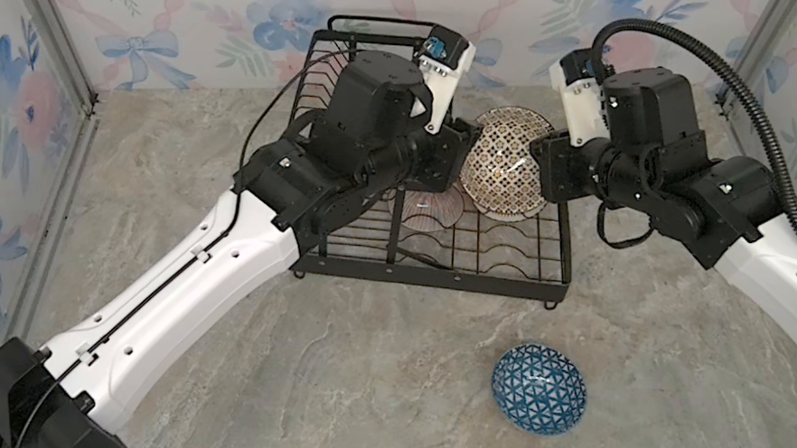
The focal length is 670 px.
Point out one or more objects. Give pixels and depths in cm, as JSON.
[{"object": "blue triangle pattern bowl", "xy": [538, 387], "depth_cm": 88.5}]
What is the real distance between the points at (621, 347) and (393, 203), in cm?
39.4
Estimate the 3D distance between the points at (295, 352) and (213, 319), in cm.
46.6
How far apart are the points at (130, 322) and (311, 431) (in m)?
0.481
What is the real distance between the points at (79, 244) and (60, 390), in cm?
67.7
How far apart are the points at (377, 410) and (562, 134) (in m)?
0.441
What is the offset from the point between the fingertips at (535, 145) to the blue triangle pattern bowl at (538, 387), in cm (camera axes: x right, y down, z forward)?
3.2, 31.3, 11.4
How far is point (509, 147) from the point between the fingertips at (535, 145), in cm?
2.9
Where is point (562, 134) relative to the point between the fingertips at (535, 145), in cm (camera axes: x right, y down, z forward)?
0.3, -0.9, -9.9
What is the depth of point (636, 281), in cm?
99.7
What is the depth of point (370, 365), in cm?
91.4
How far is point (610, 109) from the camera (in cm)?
57.7
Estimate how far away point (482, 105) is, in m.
1.219
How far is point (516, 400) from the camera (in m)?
0.872
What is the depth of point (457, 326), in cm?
94.9
